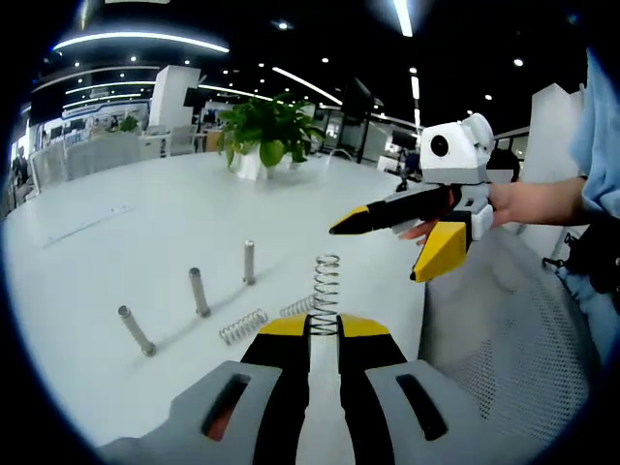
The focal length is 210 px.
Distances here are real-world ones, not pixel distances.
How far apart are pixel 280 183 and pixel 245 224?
1.084ft

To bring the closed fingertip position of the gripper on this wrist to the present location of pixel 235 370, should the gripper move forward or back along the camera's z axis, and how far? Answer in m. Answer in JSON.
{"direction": "back", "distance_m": 0.061}

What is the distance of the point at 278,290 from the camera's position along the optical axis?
0.801 ft

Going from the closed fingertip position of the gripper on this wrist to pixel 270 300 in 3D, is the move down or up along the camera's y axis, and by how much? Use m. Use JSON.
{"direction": "down", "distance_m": 0.030}

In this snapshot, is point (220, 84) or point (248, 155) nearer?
point (248, 155)

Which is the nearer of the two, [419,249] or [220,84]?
[419,249]

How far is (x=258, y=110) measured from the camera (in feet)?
1.750

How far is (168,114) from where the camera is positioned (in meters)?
3.316

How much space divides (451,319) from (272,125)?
612 mm

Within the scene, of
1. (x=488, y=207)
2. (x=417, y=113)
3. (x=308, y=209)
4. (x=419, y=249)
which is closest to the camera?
(x=488, y=207)

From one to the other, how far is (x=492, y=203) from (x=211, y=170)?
2.737ft

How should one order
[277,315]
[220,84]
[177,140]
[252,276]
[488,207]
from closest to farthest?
[488,207]
[277,315]
[252,276]
[177,140]
[220,84]

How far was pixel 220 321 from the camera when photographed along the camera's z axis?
18.0 cm

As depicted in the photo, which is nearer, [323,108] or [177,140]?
[177,140]

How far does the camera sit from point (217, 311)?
0.624ft

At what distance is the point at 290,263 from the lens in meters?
0.300

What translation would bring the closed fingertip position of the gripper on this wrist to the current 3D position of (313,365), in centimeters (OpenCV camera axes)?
(-0.8, 7.2, 4.4)

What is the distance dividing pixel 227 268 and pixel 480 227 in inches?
11.34

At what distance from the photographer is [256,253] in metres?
0.304

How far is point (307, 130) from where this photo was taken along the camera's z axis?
60.1 cm

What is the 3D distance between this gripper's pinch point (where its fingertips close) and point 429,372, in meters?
0.075

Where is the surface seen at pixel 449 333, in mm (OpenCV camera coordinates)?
(160, 132, 187)

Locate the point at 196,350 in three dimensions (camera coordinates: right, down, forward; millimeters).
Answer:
(-114, 116, 140)

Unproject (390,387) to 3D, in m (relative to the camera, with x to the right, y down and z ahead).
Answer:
(0.023, 0.051, 0.047)

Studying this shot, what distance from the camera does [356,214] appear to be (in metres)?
0.229

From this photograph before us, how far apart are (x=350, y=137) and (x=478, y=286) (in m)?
5.705

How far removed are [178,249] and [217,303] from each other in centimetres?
13.0
